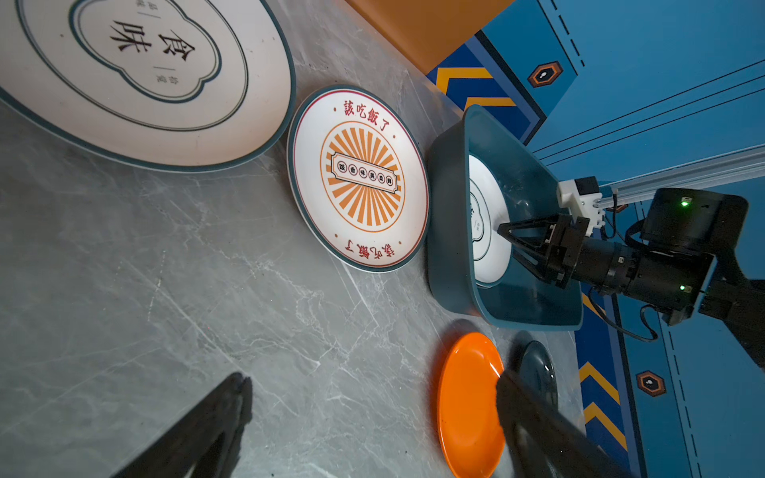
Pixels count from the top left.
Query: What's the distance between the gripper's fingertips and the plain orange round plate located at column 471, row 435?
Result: 31.6 centimetres
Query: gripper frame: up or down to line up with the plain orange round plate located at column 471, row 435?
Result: down
